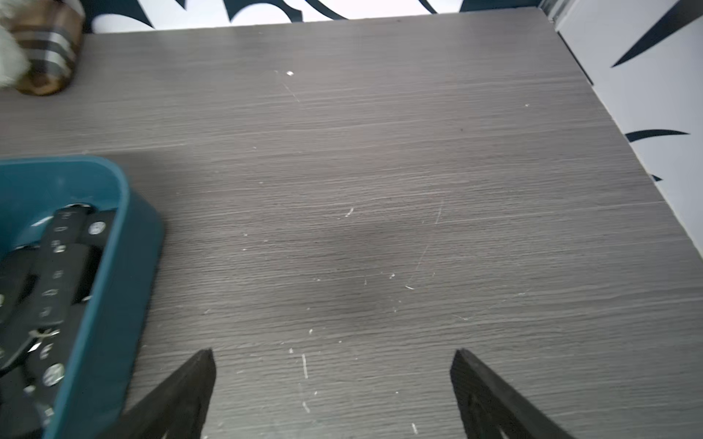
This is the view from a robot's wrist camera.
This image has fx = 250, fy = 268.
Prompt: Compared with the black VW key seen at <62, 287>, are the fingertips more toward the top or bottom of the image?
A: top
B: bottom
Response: B: bottom

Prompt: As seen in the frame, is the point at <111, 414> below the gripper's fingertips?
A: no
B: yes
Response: B: yes

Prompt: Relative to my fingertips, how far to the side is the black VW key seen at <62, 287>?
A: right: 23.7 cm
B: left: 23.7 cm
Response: B: left: 23.7 cm

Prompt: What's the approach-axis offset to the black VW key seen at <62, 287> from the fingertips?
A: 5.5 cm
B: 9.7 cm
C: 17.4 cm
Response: B: 9.7 cm

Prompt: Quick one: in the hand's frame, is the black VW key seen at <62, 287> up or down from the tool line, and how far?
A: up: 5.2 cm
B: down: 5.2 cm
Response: B: down: 5.2 cm

